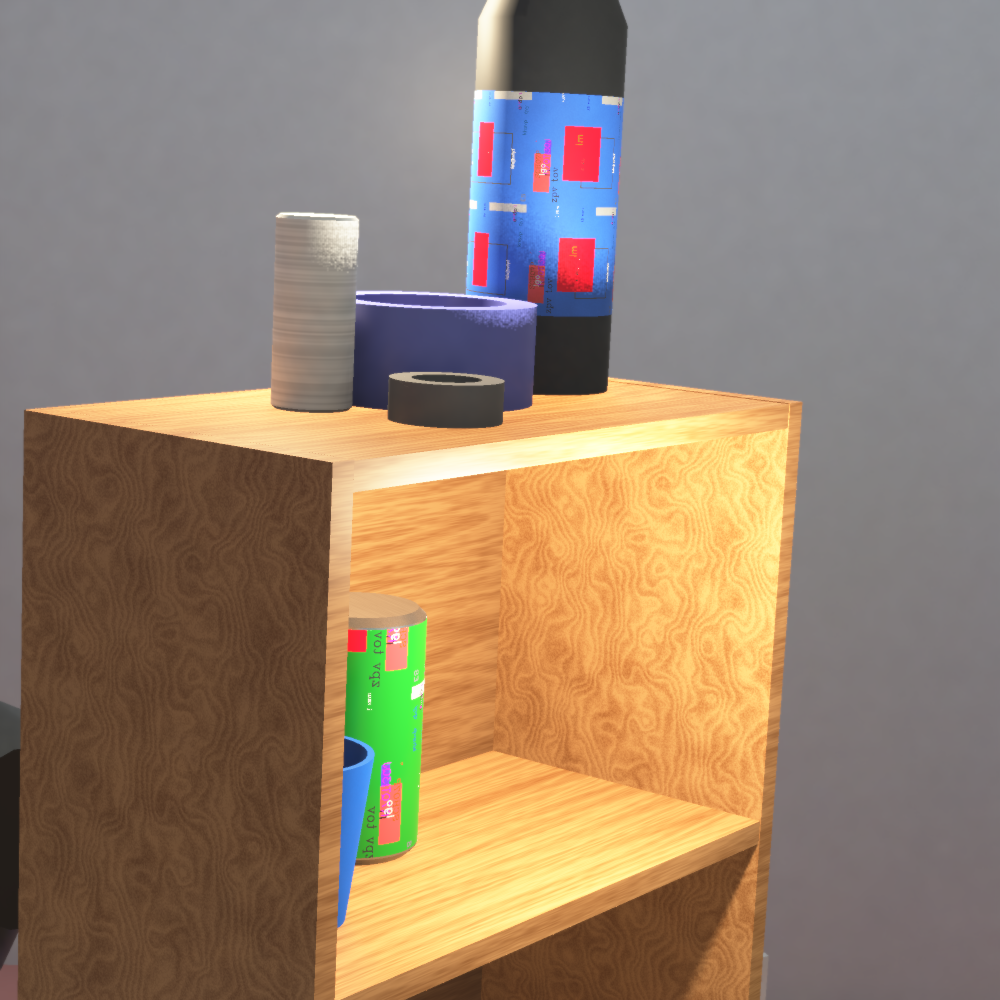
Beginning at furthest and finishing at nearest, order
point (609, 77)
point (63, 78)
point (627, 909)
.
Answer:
point (63, 78) > point (627, 909) > point (609, 77)

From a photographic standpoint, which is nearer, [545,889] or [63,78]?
[545,889]

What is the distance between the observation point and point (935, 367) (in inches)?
158.62

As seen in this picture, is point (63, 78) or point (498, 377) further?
point (63, 78)

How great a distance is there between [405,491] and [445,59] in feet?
9.577

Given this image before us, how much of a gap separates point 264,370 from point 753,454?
2.996m

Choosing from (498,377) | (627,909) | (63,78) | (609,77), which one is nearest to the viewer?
(498,377)

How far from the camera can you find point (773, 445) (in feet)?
3.592

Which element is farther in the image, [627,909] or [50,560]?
[627,909]

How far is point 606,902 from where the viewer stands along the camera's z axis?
1014 millimetres

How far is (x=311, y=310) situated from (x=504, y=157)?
16.4 centimetres

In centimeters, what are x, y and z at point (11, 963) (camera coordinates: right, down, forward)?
(-97.1, 92.1, 422.9)

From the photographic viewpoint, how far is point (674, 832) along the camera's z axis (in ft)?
3.599

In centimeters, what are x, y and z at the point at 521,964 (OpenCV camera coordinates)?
(1.2, 26.9, 123.3)

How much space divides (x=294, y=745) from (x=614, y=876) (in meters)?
0.244

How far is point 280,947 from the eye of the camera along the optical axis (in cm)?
85.8

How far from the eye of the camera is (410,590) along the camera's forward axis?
3.771ft

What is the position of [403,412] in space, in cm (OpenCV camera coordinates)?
(-4.3, -3.9, 93.8)

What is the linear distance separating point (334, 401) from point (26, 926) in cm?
27.4

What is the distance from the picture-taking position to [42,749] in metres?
0.937

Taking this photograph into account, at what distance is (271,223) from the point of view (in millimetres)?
3988

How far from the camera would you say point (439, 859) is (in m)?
1.038

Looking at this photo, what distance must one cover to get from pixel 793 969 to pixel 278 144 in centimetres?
189.9
